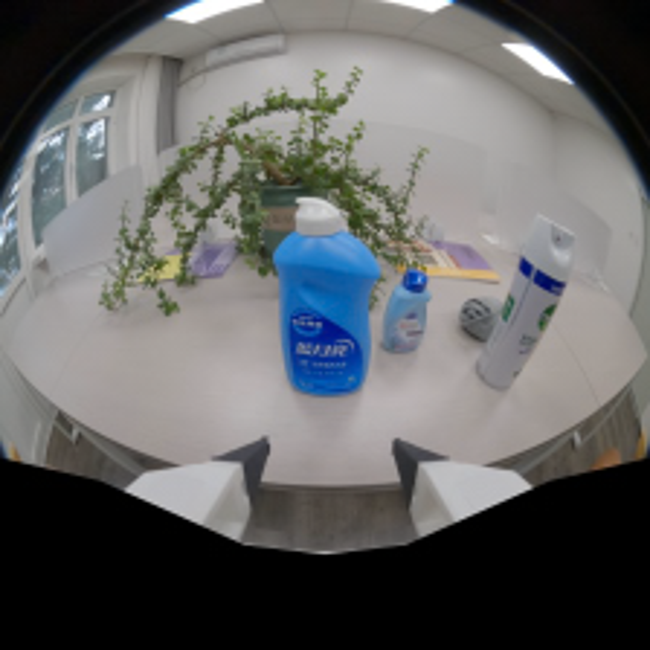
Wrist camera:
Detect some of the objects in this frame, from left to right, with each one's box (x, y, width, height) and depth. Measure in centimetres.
1. green potted plant: [99, 67, 330, 249]; 31.3 cm
2. yellow book: [139, 255, 41, 26]; 54.5 cm
3. blue detergent bottle: [273, 197, 107, 198]; 17.8 cm
4. small blue bottle: [383, 270, 46, 84]; 28.2 cm
5. yellow book: [415, 241, 84, 40]; 52.8 cm
6. purple book: [429, 241, 61, 29]; 54.6 cm
7. gray ball: [458, 296, 44, 46]; 31.9 cm

